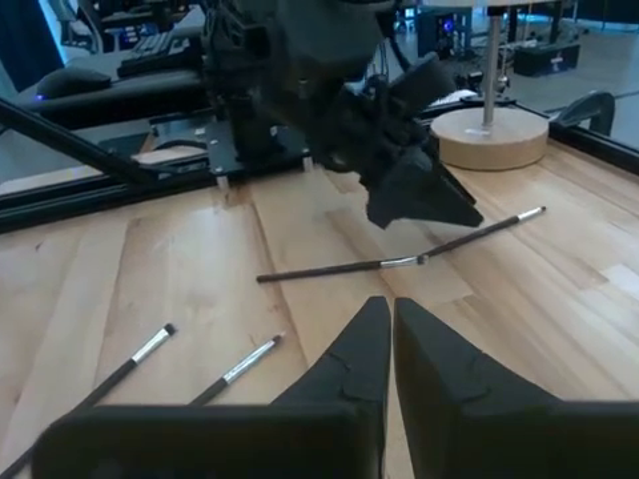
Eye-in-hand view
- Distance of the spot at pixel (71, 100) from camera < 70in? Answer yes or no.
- yes
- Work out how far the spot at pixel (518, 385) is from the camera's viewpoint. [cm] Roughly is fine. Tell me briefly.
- The estimated depth of the spot at pixel (518, 385) from the camera is 6cm.
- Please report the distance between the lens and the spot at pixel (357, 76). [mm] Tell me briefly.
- The spot at pixel (357, 76) appears at a camera distance of 285mm.
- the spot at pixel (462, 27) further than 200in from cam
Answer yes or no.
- no
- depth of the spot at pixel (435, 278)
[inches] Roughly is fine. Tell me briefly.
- The depth of the spot at pixel (435, 278) is 13in.
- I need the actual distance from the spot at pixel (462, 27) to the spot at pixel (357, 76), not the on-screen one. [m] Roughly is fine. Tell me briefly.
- The distance of the spot at pixel (462, 27) from the spot at pixel (357, 76) is about 4.32m.
